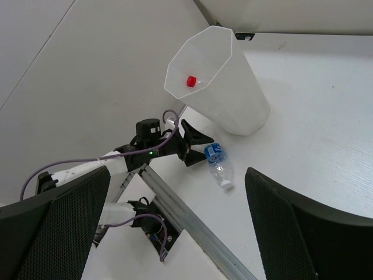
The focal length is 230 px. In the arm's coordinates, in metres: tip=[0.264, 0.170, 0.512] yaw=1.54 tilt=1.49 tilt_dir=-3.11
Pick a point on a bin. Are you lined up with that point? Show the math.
Bin: at (233, 87)
Going straight down, the gripper lands at: (333, 252)
Gap right in the picture ≈ -0.070 m
Gap up in the picture ≈ 0.350 m
Picture right, in the arm's axes = (cos(yaw), sin(yaw)) = (cos(1.54), sin(1.54)) = (0.031, 1.000)
Picture up, in the arm's axes = (-sin(yaw), cos(yaw)) = (-1.000, 0.031)
Move = gap right × picture right + gap up × picture up = -0.070 × (0.031, 1.000) + 0.350 × (-1.000, 0.031) = (-0.352, -0.059) m
Target = tip + move = (0.264, 0.170) + (-0.352, -0.059) = (-0.088, 0.111) m
Distance to move = √((-0.352)² + (-0.059)²) = 0.357 m
Lined up (within 0.02 m)? 0.357 ≥ 0.02, so no
